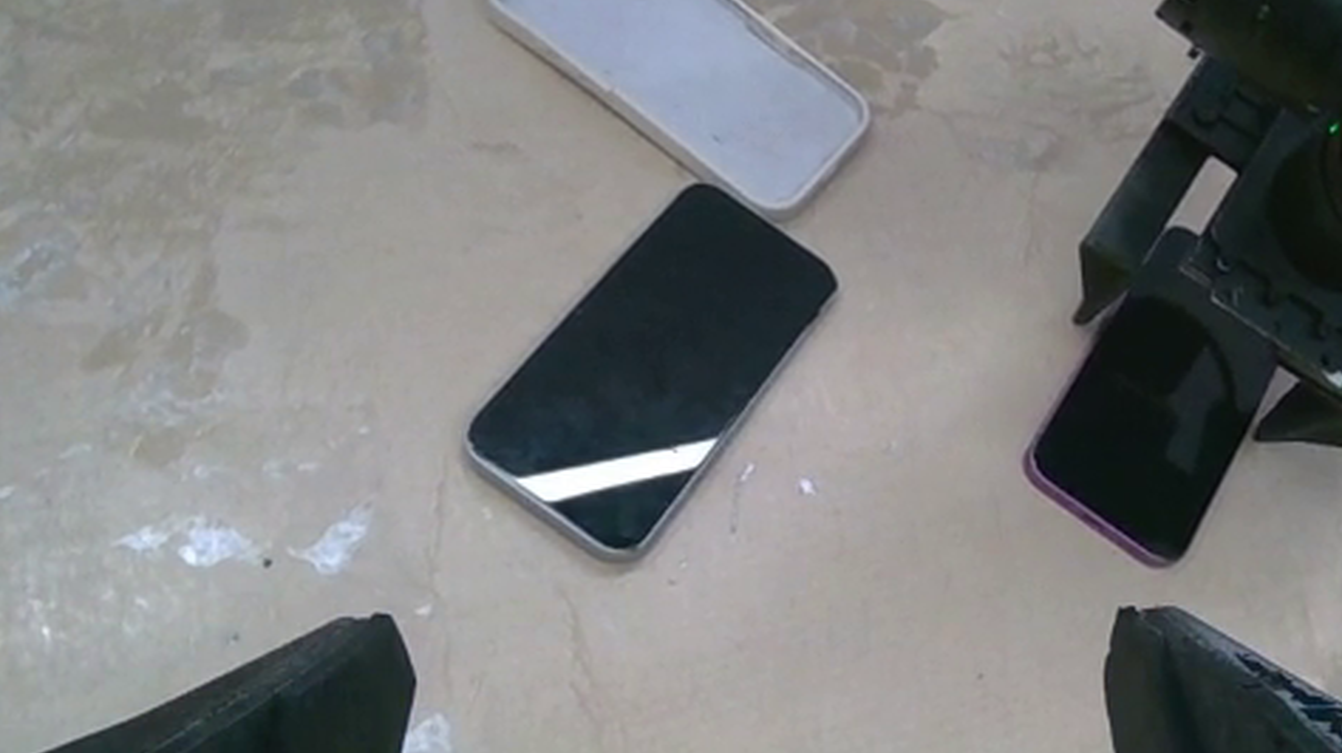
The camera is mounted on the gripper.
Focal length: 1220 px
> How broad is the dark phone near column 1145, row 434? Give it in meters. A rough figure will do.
0.07 meters.
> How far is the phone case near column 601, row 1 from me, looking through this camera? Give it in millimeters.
493 millimeters.
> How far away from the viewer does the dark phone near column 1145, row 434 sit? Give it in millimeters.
471 millimeters.
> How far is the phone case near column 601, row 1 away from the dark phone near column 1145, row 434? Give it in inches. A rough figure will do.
11 inches.
